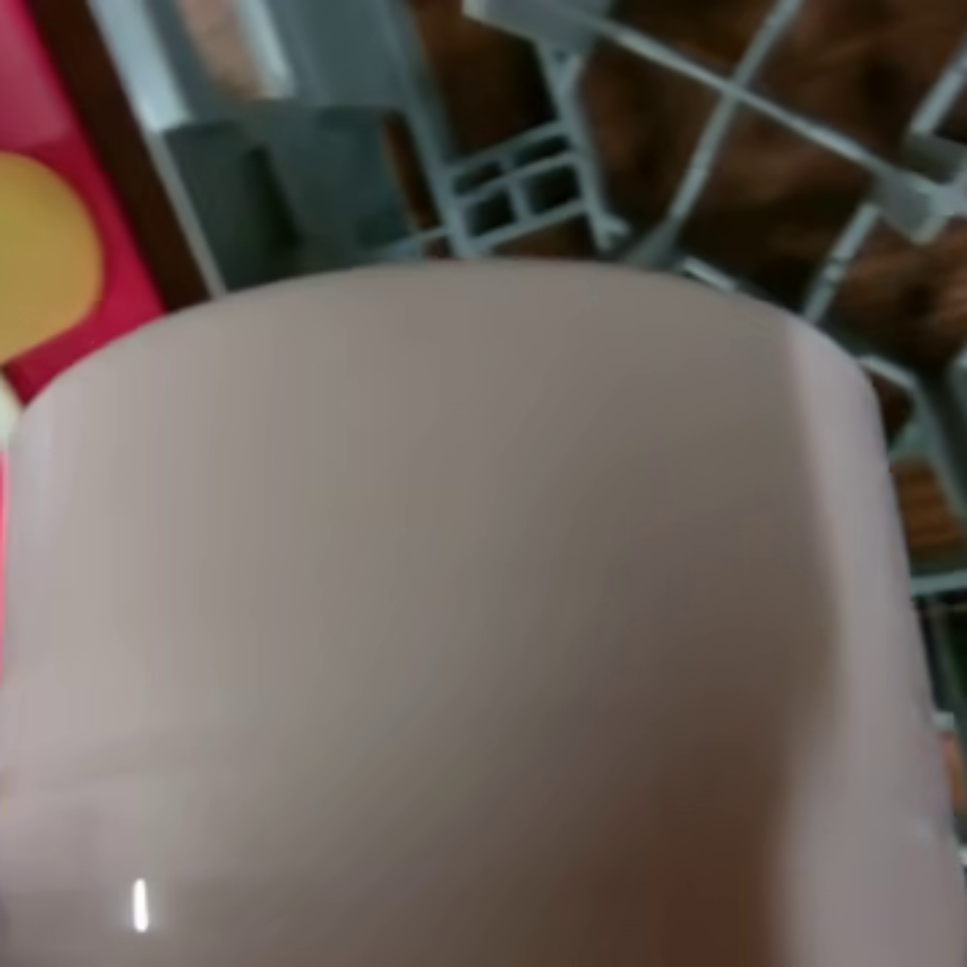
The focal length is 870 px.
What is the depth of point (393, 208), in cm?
20.1
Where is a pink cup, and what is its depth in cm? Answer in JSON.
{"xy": [468, 619], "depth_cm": 5.3}
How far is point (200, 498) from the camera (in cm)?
5.8
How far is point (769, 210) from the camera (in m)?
0.21
